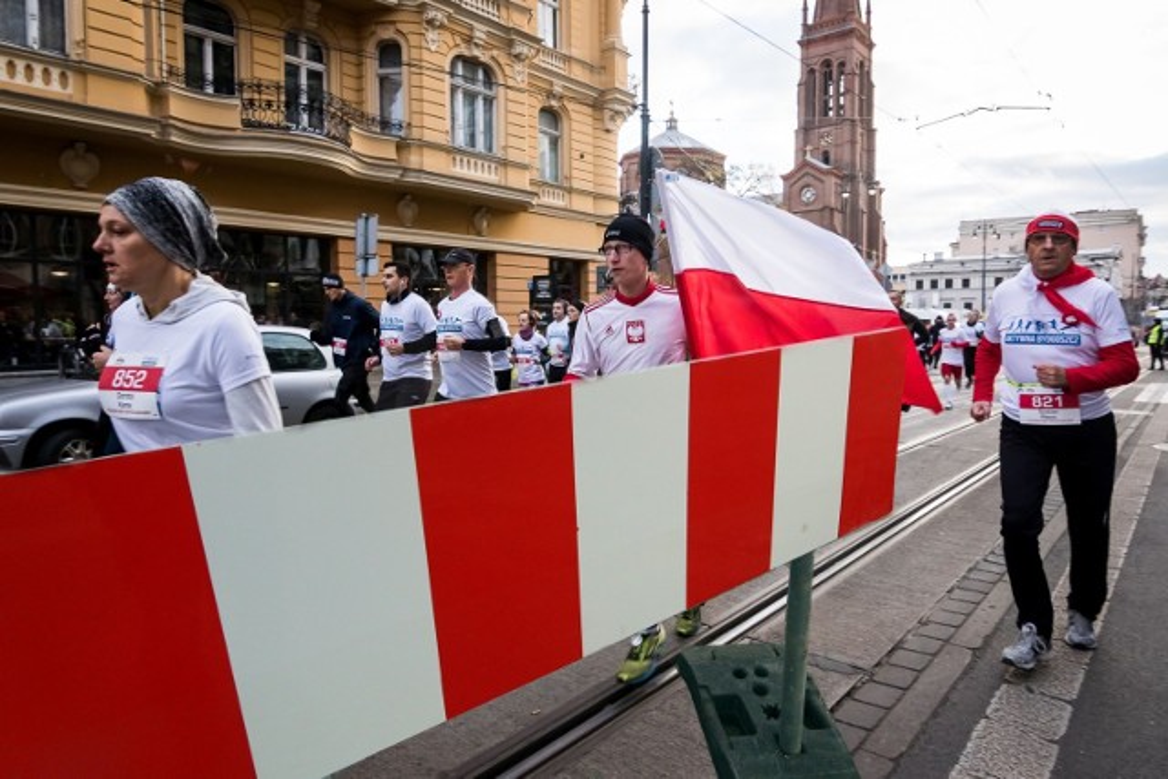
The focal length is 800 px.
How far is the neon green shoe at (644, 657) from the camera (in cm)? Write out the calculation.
Edges: (656, 624), (629, 684)
True span across the view ≈ 27.1 cm
Span in the image = √((656 - 629)² + (684 - 624)²) = 66 px
Depth = focal length · true span / span in the image = 800 · 27.1 / 66 = 328.5 cm
